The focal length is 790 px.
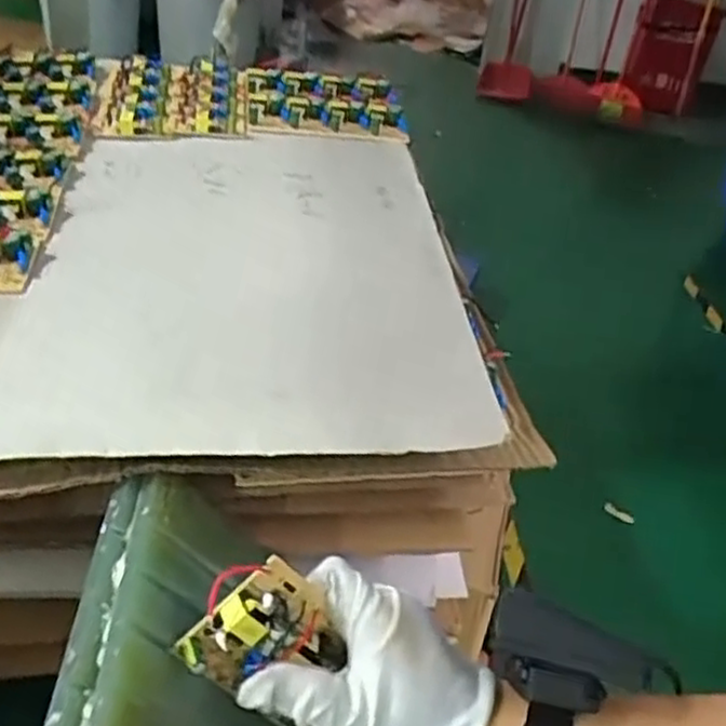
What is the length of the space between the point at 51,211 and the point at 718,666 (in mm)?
2125

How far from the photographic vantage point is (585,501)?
2162 mm

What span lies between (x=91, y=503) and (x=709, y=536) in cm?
208.7

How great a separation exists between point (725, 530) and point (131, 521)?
6.937ft

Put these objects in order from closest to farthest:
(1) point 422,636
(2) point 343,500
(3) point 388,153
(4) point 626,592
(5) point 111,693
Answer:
(5) point 111,693
(1) point 422,636
(2) point 343,500
(3) point 388,153
(4) point 626,592

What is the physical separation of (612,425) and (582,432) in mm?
80

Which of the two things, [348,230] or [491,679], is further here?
[348,230]

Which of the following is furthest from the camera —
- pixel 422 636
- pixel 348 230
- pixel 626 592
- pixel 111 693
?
pixel 626 592

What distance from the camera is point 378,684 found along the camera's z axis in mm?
340

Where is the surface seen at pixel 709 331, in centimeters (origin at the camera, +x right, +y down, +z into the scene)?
(99.8, -9.2, 226.7)

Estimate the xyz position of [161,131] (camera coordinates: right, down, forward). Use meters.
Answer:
(-0.161, -0.186, 0.630)

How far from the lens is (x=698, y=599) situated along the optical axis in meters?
2.123

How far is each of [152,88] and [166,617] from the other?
0.491 m

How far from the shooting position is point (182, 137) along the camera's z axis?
614 millimetres

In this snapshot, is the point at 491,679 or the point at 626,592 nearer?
the point at 491,679

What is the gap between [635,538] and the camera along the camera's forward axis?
214.9cm

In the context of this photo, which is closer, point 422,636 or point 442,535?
point 422,636

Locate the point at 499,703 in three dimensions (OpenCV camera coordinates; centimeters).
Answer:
(6.3, 15.6, 36.0)

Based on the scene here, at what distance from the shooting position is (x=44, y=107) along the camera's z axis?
25.23 inches

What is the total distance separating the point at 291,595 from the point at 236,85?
498 mm

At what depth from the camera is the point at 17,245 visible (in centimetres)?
47.9

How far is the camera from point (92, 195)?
1.883 feet

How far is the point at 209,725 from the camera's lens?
32.6 cm
